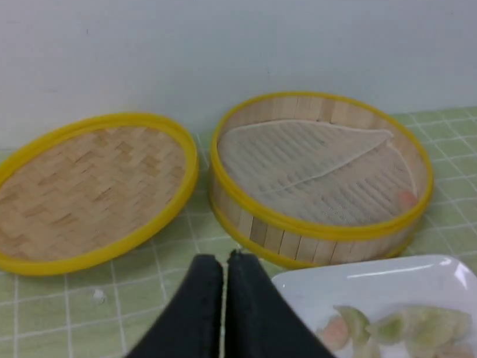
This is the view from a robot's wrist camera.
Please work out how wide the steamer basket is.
24.8 cm.

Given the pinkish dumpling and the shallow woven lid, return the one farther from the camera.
The shallow woven lid.

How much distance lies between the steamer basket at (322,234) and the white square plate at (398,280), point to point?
10.1 cm.

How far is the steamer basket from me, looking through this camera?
52.2 cm.

